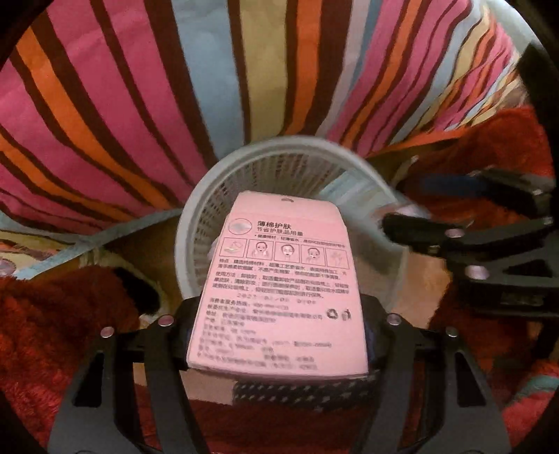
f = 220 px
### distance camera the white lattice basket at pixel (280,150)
about 21.6 cm

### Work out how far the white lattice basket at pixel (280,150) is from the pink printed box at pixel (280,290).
about 17.6 cm

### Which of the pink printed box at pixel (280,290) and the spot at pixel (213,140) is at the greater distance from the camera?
the spot at pixel (213,140)

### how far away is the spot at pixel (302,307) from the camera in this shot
about 7.0 cm

